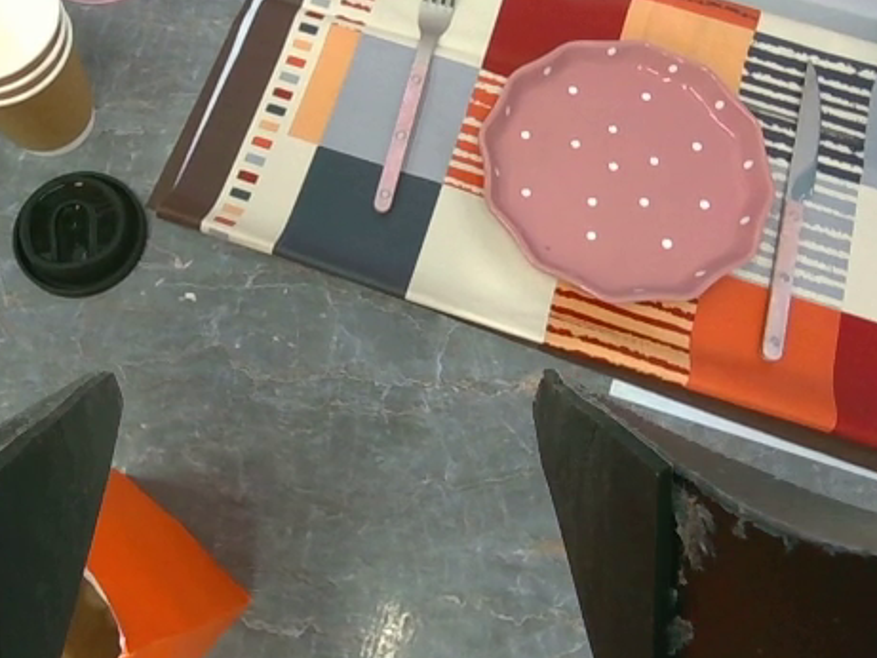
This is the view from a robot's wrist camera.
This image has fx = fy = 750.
Query: Determine whether the placemat at pixel [272, 170] is within 660 millimeters of the end-effector fingertips.
Result: yes
Query: How far away does the pink plate at pixel [628, 168] sit from the point where this was shot?
Result: ~511 millimeters
Query: How far apart are the fingertips and the black lid at pixel [82, 227]?
Result: ~388 millimeters
Query: Work out how far left or right the pink plate at pixel [628, 168] is from the claw.
Result: 206 millimeters to the right
